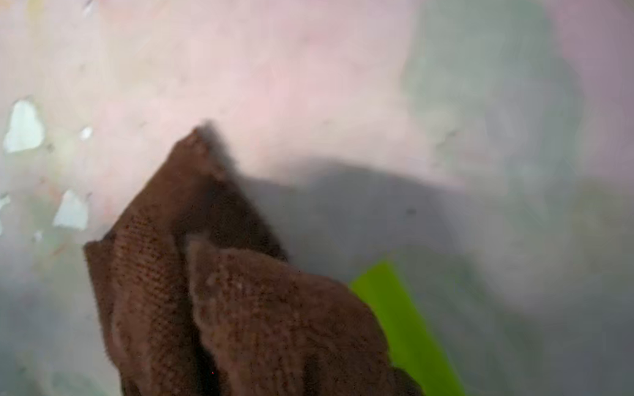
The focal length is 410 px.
> i need the depth for the spot at (503, 14)
1) 95 millimeters
2) 48 millimeters
3) 190 millimeters
4) 24 millimeters
1
> Which one's nearer, the spot at (478, 73) or the spot at (213, 108)?
1) the spot at (213, 108)
2) the spot at (478, 73)
2
> How far is the spot at (572, 218) from me, looking through this camera?
1) 59 millimeters
2) 39 millimeters
3) 90 millimeters
3
> What's the camera's distance to the spot at (52, 44)?
1) 137 millimeters
2) 217 millimeters
1
> Is the spot at (496, 11) at less than 190 millimeters from the camera?
1) No
2) Yes
2
